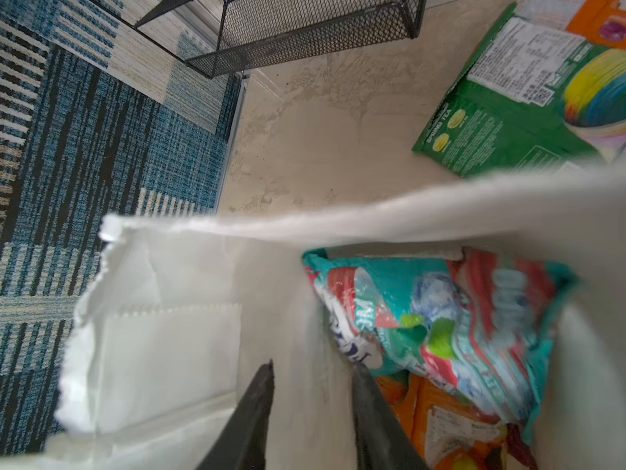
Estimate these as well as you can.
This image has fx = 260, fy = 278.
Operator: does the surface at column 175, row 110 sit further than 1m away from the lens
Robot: no
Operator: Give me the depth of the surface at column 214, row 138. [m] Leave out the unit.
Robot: 0.56
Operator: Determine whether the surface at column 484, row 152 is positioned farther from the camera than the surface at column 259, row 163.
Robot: no
